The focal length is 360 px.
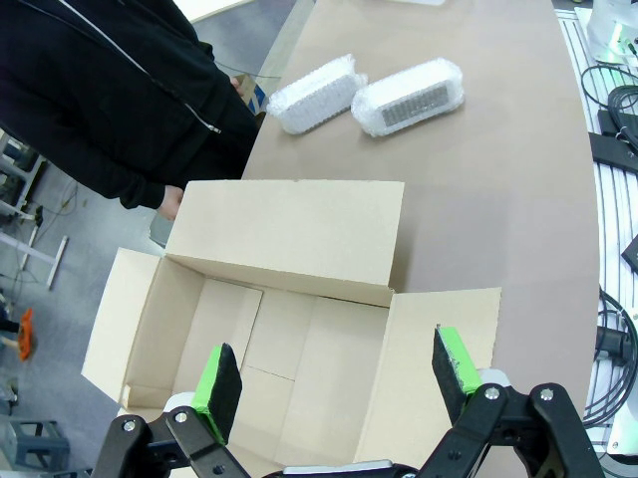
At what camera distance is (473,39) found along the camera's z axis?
0.571m

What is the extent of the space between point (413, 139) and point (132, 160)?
597 millimetres

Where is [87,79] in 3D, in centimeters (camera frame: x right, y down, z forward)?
(-44.9, -31.9, 54.8)

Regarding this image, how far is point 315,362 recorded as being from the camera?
467mm

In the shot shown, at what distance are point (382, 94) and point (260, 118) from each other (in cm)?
175.2

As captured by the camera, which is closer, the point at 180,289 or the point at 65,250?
the point at 180,289

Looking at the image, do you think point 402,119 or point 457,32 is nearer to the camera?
point 402,119

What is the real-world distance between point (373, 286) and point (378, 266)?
2.2cm

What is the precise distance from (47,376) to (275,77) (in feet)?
9.561

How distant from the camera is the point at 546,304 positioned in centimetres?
37.9

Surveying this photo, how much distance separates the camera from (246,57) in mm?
2491

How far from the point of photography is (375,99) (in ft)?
1.641

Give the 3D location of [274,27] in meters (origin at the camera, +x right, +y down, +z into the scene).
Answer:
(-0.350, -1.741, 2.535)

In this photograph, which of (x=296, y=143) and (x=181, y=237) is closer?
(x=181, y=237)

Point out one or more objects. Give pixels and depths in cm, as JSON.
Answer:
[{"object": "open cardboard box", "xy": [289, 235], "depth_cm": 43.1}]

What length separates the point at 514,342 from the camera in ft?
1.246

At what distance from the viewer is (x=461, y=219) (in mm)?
465

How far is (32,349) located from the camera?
241.2cm
